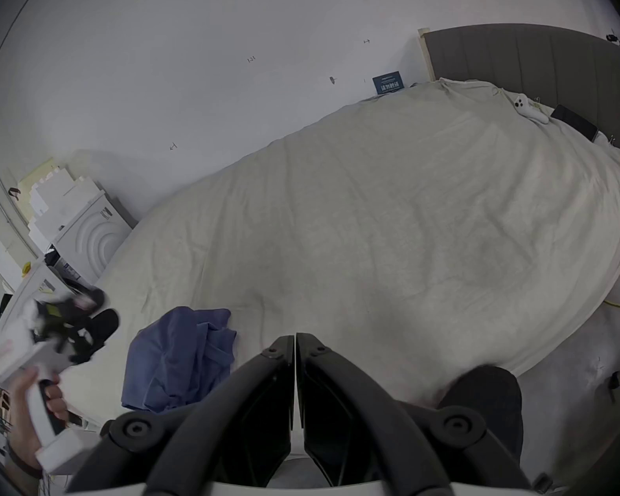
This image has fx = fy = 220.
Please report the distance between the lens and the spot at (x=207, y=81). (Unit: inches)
34.7 inches
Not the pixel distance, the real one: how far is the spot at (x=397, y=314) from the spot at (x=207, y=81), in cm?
131.9 centimeters
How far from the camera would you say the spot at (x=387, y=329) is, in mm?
236 millimeters
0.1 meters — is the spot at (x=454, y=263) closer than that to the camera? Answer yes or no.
no
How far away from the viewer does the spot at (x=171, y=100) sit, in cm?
90.1 centimeters
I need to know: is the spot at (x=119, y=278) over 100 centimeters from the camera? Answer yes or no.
no
